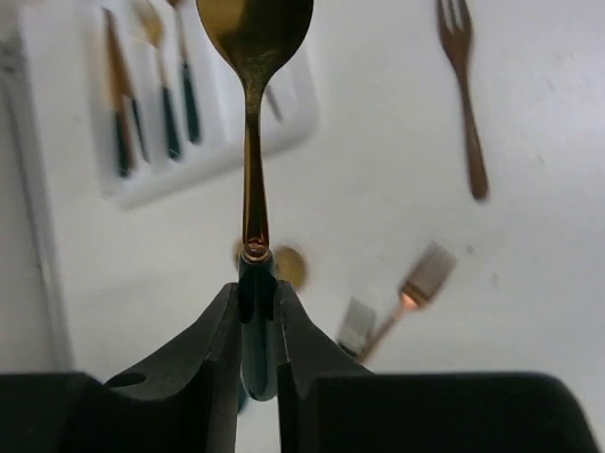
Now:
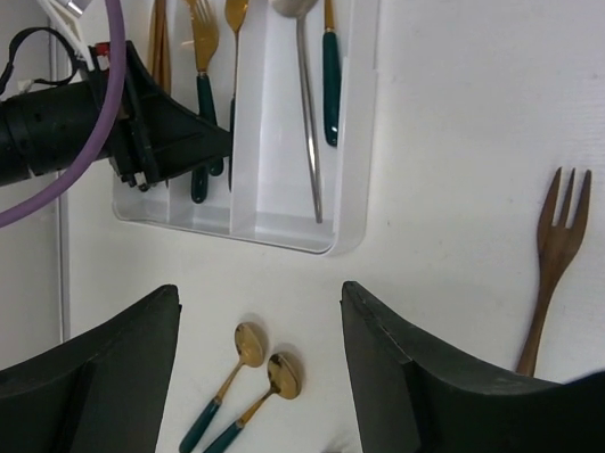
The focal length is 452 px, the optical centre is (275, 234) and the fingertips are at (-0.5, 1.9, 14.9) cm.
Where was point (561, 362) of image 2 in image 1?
[500, 126]
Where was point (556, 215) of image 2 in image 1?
[450, 25]
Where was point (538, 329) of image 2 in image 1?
[470, 114]
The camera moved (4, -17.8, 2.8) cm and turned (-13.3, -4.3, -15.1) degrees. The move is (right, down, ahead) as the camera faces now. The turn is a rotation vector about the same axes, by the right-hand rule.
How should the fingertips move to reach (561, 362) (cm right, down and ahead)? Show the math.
In image 1: (500, 126)
Lens distortion: small
With the camera's turn undone = (500, 126) rotated by (13.3, 4.3, 15.1) degrees = (600, 77)
Shift in y = 77 - 362 = -285 px
Pixels from centre = 77 - 234 = -157 px
Depth = (focal length * move down - pixels from centre * move ahead) / shift = (452 * (-17.8) - (-157) * 2.8) / (-285) = (-8045.6 - (-439.6)) / (-285) = -7606 / (-285) = 26.7 cm
Right of the camera: about 17.1 cm
Down from the camera: about 7.7 cm
Offset = (right, down, depth) - fingertips = (17.1, 7.7, 26.7) - (-0.5, 1.9, 14.9) = (17.6, 5.8, 11.8) cm
Between the fingers? no
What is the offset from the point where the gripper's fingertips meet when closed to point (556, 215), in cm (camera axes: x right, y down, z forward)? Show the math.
In image 1: (450, 25)
Lens distortion: small
With the camera's turn undone = (450, 25) rotated by (13.3, 4.3, 15.1) degrees = (592, -60)
Shift in y = -60 - 215 = -275 px
Pixels from centre = -60 - 234 = -294 px
Depth = (focal length * move down - pixels from centre * move ahead) / shift = (452 * (-17.8) - (-294) * 2.8) / (-275) = (-8045.6 - (-823.2)) / (-275) = -7222.4 / (-275) = 26.3 cm
Right of the camera: about 16.6 cm
Down from the camera: about -1.1 cm
Offset = (right, down, depth) - fingertips = (16.6, -1.1, 26.3) - (-0.5, 1.9, 14.9) = (17.1, -3.0, 11.4) cm
Between the fingers? no
